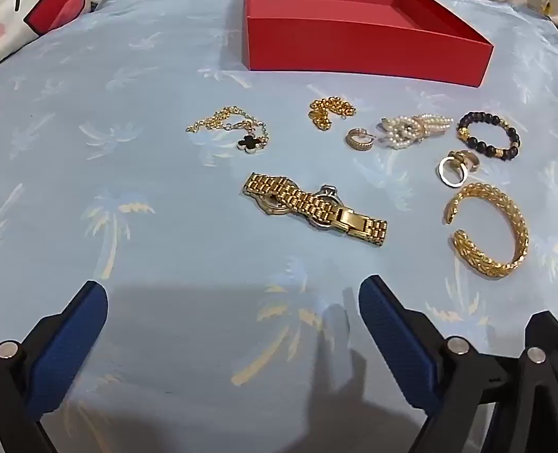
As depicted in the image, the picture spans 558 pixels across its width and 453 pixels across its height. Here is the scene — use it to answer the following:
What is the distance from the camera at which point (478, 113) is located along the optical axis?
0.221 m

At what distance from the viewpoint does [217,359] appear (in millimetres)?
118

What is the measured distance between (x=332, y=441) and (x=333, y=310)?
56 millimetres

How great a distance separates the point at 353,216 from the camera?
6.13 inches

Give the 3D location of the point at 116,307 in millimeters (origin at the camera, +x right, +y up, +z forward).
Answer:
(-69, -38, 125)

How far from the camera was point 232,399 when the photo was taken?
10.9 centimetres

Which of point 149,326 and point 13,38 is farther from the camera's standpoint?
point 13,38

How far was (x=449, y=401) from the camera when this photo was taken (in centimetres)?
5.7

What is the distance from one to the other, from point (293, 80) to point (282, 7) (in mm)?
204

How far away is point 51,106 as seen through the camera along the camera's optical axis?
212mm

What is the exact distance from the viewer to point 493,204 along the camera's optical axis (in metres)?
0.171

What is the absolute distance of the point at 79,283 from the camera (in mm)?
129

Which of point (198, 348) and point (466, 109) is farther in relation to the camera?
point (466, 109)

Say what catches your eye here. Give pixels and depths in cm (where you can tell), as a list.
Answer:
- black bead bracelet (488, 134)
- gold cuff bangle (491, 230)
- gold watch (314, 210): 15.6 cm
- empty red box (361, 51): 23.5 cm
- small gold chain (323, 109)
- clover chain (236, 122)

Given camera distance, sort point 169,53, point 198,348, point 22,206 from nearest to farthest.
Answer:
point 198,348, point 22,206, point 169,53

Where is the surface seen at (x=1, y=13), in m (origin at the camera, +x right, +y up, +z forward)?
(-0.392, 0.301, 0.249)

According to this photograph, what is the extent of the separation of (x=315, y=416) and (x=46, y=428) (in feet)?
0.358

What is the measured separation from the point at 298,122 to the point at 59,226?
0.162 m
